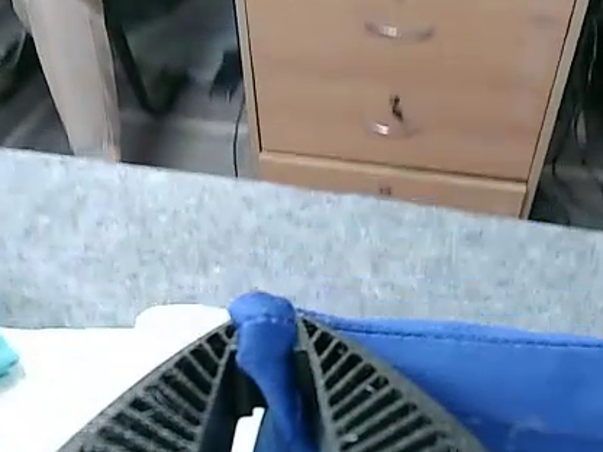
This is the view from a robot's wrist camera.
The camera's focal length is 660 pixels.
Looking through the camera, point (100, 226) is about 41cm away.
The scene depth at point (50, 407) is 32cm.
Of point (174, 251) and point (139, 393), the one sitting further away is point (174, 251).
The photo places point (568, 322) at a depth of 32cm.
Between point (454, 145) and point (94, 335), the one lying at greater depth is point (454, 145).
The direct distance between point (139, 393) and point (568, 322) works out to 27cm.
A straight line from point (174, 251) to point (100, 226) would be 6cm long.
